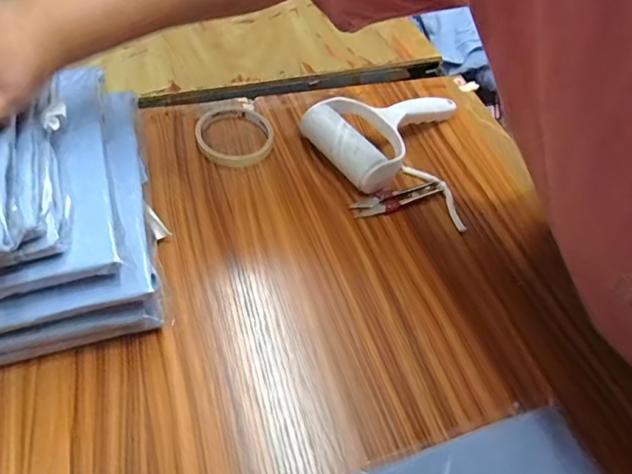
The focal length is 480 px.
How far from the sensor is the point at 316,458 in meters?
0.33

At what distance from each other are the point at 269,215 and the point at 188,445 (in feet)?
0.73

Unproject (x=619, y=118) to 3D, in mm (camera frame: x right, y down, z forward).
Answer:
(156, -61, 247)

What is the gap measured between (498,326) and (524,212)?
5.65 inches

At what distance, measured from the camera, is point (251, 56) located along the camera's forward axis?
62.7cm

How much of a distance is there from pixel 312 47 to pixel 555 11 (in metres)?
0.43

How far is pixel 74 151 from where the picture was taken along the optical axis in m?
0.38

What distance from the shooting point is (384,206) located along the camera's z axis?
489 mm

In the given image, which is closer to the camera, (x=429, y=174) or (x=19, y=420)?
(x=19, y=420)

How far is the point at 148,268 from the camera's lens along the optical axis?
348 mm

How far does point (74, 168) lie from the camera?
0.37 meters

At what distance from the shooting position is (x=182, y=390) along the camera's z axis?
1.184 feet

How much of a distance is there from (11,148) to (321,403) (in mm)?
277

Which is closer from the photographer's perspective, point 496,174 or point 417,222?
point 417,222

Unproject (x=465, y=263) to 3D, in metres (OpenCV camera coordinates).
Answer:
(0.142, 0.025, 0.456)

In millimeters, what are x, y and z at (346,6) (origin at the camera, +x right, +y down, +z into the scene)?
(23, -179, 373)

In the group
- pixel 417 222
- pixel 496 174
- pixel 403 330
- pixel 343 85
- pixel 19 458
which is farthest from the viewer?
pixel 343 85

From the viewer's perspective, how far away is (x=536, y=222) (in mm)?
493

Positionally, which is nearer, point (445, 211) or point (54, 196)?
point (54, 196)

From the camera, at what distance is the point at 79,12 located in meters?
0.33

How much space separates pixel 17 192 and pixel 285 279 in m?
0.21

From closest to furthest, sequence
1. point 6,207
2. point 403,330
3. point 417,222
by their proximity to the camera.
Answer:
1. point 6,207
2. point 403,330
3. point 417,222

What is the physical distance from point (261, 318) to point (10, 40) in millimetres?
260
